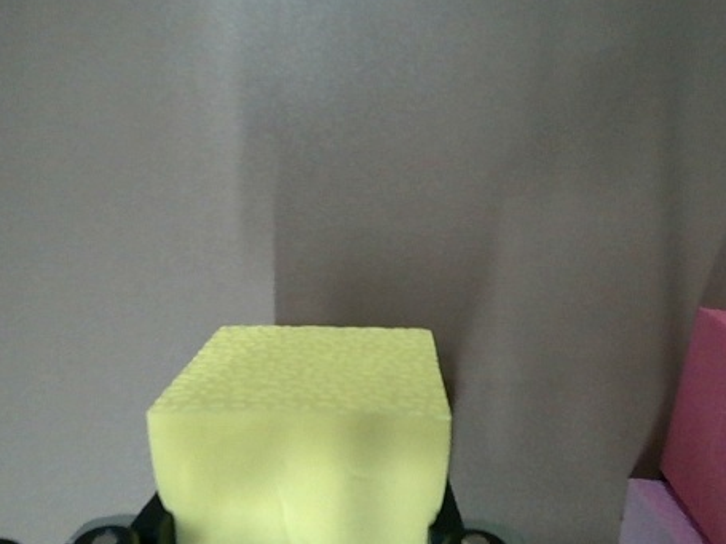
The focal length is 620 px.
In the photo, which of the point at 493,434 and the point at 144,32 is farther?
the point at 493,434

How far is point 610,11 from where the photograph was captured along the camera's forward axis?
0.188 meters

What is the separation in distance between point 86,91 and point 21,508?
15.8 centimetres

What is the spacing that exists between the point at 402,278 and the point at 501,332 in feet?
0.125

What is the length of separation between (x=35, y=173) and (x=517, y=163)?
16.0 centimetres

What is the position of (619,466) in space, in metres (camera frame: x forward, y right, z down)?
(0.216, 0.090, 0.068)

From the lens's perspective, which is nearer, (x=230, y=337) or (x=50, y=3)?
(x=230, y=337)

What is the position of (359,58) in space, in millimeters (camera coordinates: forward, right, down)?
(193, -1, -67)

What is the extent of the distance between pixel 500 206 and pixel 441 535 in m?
0.110

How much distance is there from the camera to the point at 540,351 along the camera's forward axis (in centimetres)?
20.9

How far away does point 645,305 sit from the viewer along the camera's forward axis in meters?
0.205

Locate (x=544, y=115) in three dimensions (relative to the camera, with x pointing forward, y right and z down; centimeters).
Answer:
(19.4, 5.7, -4.9)

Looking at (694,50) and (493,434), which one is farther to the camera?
(493,434)

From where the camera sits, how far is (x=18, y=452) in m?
0.226

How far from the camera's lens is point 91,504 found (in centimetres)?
22.9

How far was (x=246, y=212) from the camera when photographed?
205mm

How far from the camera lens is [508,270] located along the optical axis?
204mm

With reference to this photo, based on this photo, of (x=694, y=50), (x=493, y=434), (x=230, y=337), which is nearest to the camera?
(x=230, y=337)

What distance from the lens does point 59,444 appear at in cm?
22.5

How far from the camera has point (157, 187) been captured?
0.671ft

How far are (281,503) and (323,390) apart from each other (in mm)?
24

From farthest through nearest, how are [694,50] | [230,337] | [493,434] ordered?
[493,434] > [694,50] > [230,337]

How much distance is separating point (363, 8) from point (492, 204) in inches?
2.89
